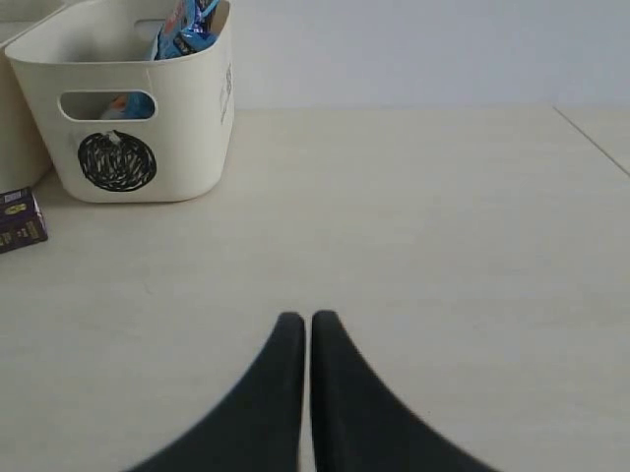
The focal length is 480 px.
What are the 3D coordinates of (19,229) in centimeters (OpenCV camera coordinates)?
(-24.7, 1.2, 41.1)

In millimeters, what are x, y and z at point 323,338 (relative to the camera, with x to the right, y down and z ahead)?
(2, 25, 100)

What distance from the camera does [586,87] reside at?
659 millimetres

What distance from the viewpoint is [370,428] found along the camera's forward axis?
0.227 ft

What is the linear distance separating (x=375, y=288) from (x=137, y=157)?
24.1cm

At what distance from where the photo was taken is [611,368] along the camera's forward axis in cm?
32.0

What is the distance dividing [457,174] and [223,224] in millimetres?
254

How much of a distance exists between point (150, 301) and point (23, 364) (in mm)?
88

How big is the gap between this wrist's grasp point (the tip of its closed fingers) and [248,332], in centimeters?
23.4

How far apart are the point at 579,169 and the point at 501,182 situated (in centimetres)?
9.7

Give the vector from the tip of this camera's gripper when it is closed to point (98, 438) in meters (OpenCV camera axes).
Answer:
(-0.122, 0.095, 0.160)

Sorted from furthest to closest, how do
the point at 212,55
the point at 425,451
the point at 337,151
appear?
the point at 337,151 > the point at 212,55 > the point at 425,451

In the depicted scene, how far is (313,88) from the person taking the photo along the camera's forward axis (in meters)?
0.651

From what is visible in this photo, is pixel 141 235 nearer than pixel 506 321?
No

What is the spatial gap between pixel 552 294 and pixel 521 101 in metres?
0.379

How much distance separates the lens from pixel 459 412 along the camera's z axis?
294 millimetres

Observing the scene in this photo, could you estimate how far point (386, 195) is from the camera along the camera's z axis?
49.0 centimetres

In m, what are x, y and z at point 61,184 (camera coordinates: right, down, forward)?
(-0.260, -0.032, 0.504)

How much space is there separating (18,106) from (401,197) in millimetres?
370

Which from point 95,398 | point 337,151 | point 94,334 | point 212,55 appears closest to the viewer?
point 95,398

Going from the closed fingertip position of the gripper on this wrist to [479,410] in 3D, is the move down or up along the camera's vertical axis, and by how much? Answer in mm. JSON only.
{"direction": "down", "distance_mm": 86}

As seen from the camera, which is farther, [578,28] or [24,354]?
[578,28]

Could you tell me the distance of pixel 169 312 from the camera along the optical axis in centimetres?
35.9

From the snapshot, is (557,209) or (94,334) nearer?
(94,334)

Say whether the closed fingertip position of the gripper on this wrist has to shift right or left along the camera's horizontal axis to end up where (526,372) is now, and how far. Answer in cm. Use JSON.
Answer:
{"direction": "right", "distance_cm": 13.9}

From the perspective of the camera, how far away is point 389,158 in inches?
21.76

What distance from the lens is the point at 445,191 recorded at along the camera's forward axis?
0.497 m
